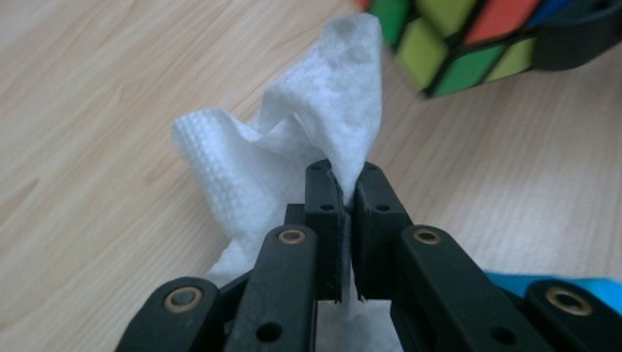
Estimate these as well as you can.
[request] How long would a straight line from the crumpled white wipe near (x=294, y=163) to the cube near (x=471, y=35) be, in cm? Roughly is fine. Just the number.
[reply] 6
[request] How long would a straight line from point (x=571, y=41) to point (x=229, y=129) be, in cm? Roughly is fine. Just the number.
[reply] 11
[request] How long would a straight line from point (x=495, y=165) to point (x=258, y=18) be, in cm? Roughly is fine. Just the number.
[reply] 18
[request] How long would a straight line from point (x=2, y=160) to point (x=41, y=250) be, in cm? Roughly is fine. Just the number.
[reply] 7
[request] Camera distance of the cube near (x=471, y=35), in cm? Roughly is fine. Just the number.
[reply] 7
